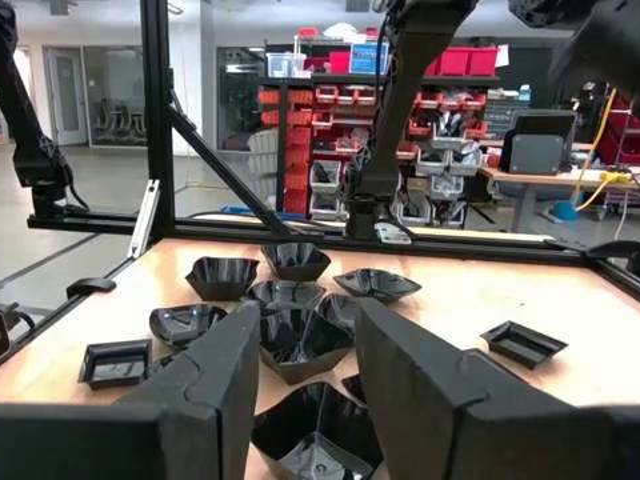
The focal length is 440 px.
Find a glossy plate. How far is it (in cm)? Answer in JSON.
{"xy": [368, 282], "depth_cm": 59.3}
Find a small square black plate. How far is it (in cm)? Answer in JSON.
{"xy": [524, 346], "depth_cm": 45.0}
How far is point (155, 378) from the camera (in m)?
0.07
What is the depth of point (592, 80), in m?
0.28
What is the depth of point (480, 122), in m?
2.22
